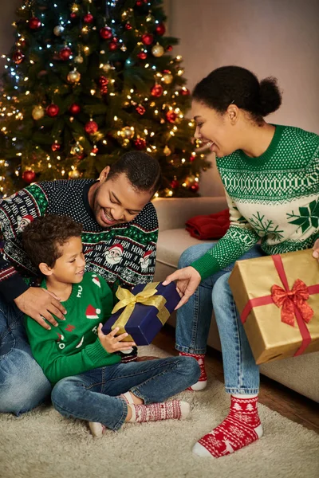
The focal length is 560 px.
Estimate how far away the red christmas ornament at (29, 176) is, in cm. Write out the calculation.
Edges: (29, 170), (29, 183)
Actual size ~ 9.3 cm
Size in the image = 183 - 170 = 13 px
Distance from the camera = focal length * actual size / size in the image = 560 * 9.3 / 13 = 400.6 cm
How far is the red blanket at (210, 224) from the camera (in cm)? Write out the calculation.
Edges: (185, 228), (229, 218)
Actual size ~ 25.0 cm
Size in the image = sqrt((229 - 185)**2 + (228 - 218)**2) = 45 px
Distance from the camera = focal length * actual size / size in the image = 560 * 25.0 / 45 = 311.1 cm
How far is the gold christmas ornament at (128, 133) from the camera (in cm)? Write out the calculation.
Edges: (120, 132), (134, 132)
Actual size ~ 9.6 cm
Size in the image = 134 - 120 = 14 px
Distance from the camera = focal length * actual size / size in the image = 560 * 9.6 / 14 = 384.0 cm
